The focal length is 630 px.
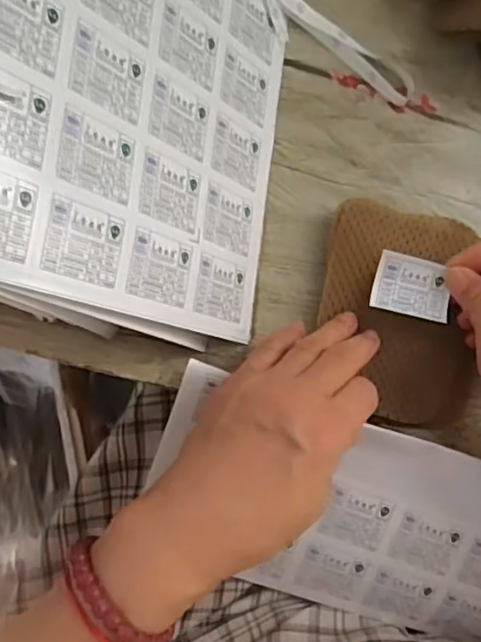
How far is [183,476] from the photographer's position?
28.9 cm

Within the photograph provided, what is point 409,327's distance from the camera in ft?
1.21

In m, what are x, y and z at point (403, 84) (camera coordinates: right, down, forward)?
(0.109, -0.154, 0.410)

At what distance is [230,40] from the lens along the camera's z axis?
14.69 inches

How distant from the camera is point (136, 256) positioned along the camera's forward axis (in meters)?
0.32

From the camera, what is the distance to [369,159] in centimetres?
40.4

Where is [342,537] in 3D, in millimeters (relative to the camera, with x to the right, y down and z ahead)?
(62, 129, 362)

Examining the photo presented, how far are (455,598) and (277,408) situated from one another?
18.7cm

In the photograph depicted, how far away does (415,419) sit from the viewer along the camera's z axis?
0.36m

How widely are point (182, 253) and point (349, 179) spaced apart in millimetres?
129

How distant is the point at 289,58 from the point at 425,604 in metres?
0.35

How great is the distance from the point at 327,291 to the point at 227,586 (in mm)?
189

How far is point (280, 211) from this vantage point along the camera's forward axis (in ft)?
1.30

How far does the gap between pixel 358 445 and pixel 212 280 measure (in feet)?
0.41

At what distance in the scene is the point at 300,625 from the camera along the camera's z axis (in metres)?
0.36

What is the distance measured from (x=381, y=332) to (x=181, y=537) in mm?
169

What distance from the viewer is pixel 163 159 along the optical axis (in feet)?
1.09

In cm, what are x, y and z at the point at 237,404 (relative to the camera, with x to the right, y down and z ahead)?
(0.1, 4.1, 30.3)
